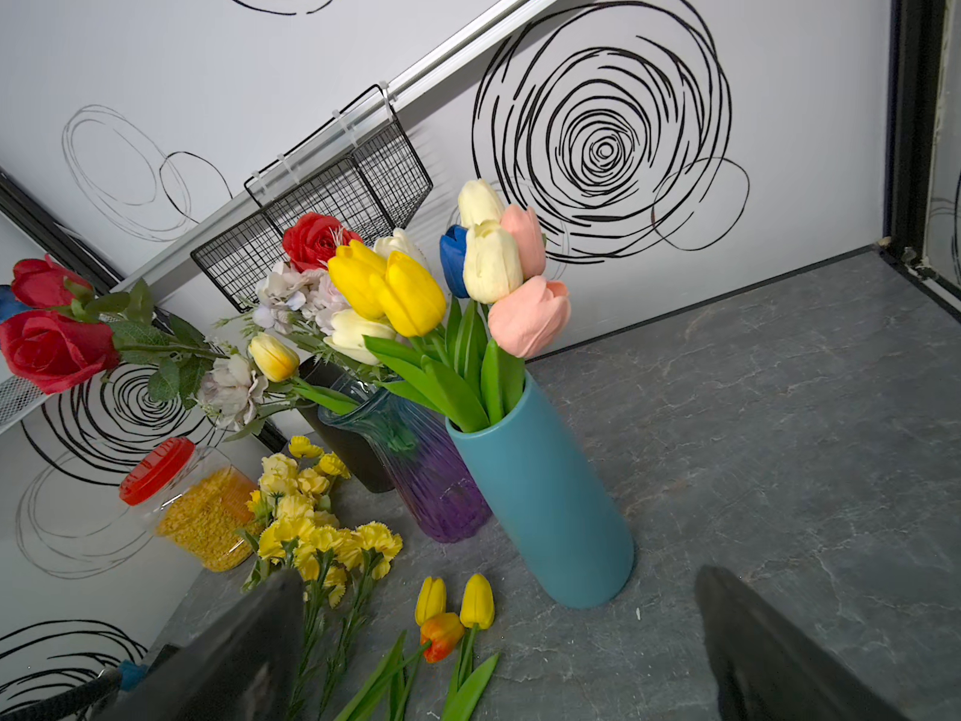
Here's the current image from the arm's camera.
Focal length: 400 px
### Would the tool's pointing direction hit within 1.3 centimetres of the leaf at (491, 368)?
no

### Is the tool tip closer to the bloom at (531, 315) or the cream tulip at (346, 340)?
bloom

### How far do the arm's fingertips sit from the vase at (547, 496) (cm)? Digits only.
21

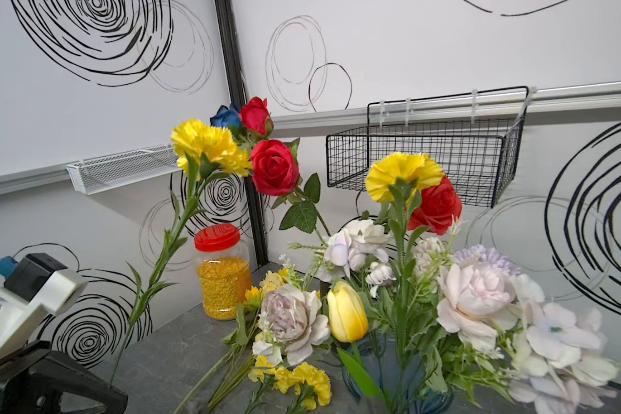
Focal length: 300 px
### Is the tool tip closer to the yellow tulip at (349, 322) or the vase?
yellow tulip

